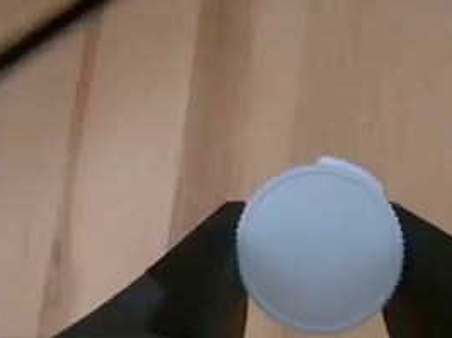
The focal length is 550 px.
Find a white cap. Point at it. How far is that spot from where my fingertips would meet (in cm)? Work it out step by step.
Where the fingertips would meet: pixel (308, 230), depth ≈ 11.0 cm
White cap: pixel (318, 228), depth ≈ 9.3 cm
Forward = object depth - fingertip depth = 9.3 - 11.0 = -1.7 cm
Right of the fingertips ≈ 0.0 cm
Down from the fingertips ≈ -0.3 cm
Distance = √(forward² + right² + down²) = √((-1.7)² + 0.0² + (-0.3)²) = 1.7 cm
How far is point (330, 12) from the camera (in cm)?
24.9
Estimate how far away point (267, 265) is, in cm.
9.3
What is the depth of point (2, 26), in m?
0.240
